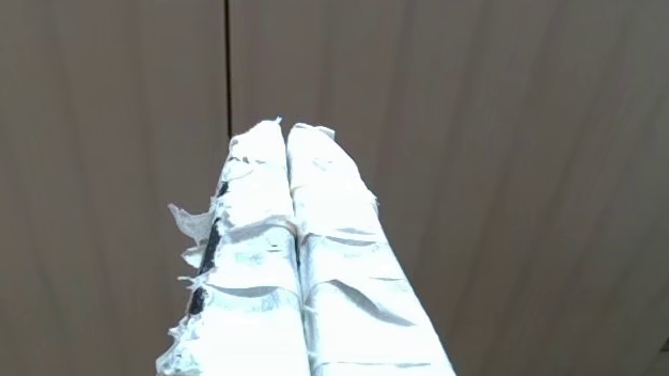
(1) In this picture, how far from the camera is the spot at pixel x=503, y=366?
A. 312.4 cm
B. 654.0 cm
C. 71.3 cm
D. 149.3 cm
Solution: C
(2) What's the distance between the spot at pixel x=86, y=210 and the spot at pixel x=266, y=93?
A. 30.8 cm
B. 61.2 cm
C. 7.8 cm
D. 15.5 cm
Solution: D
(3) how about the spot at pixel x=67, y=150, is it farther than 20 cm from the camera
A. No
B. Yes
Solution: B
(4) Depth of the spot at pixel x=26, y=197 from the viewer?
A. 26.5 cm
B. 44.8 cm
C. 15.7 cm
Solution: B
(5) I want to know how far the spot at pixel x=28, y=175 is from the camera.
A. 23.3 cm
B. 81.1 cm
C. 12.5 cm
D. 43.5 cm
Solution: D
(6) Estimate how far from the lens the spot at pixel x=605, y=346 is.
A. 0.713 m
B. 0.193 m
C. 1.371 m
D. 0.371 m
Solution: A
